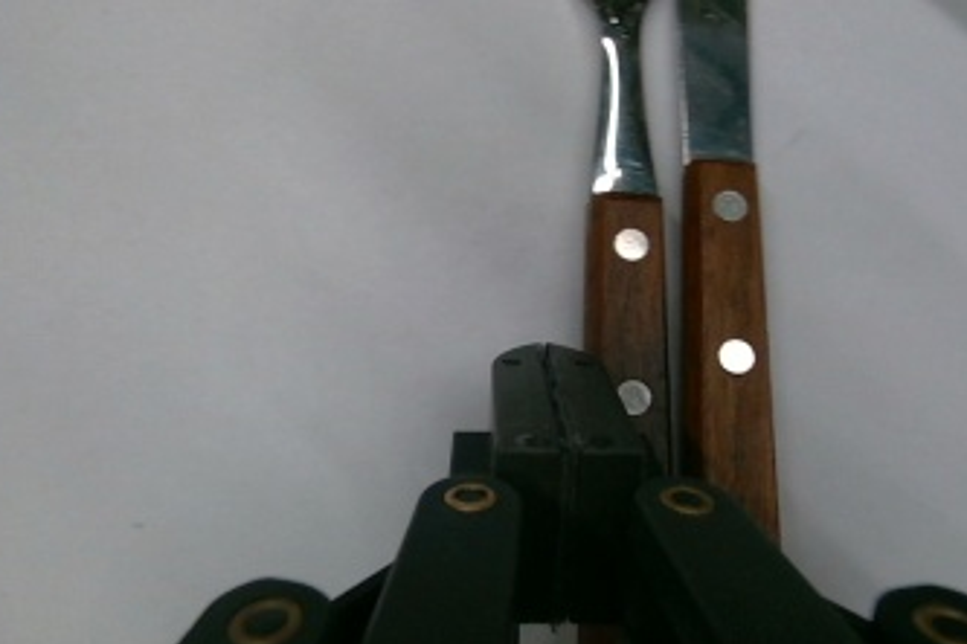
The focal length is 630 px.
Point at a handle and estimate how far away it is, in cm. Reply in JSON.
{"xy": [625, 279], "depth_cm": 9.9}
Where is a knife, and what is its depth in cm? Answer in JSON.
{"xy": [724, 361], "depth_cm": 9.6}
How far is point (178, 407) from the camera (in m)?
0.11
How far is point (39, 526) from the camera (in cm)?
10.8
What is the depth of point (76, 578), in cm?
10.6
